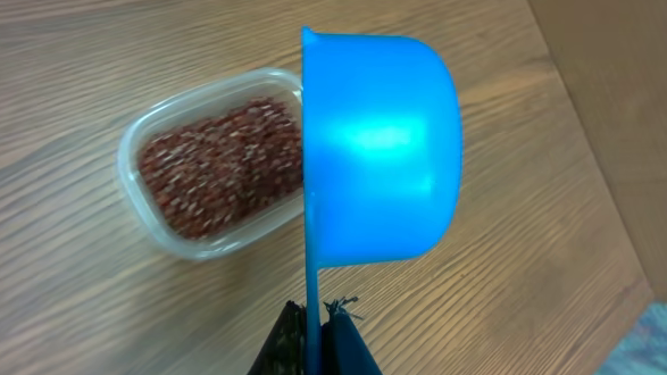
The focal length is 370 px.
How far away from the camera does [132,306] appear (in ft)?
0.966

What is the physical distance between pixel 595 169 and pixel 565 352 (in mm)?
274

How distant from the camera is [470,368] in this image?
16.81 inches

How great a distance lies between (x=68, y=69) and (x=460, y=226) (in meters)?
0.422

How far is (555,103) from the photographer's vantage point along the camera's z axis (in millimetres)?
542

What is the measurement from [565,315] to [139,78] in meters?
0.583

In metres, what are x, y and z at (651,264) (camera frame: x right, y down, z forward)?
(0.493, 0.119, 0.576)

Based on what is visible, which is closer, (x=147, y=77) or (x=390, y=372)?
(x=147, y=77)

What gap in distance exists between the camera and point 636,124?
1.689 feet

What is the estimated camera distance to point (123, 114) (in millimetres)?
308

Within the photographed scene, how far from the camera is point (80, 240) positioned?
0.935 ft

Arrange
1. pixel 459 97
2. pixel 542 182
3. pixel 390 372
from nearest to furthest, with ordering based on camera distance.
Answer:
pixel 390 372 → pixel 459 97 → pixel 542 182

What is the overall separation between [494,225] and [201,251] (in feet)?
1.193

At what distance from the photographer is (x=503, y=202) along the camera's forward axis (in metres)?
0.478

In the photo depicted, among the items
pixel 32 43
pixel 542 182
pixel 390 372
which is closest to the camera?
pixel 32 43

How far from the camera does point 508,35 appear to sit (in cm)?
51.9

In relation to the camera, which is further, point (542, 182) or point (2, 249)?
point (542, 182)

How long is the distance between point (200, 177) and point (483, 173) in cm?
34.4

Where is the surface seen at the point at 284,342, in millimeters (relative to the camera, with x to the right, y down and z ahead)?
(-9, 29, 69)

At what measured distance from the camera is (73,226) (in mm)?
284

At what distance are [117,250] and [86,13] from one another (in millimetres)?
202

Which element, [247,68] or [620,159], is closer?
[247,68]

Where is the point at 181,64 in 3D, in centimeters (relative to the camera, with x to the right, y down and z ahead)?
(-13.9, -11.3, 33.3)
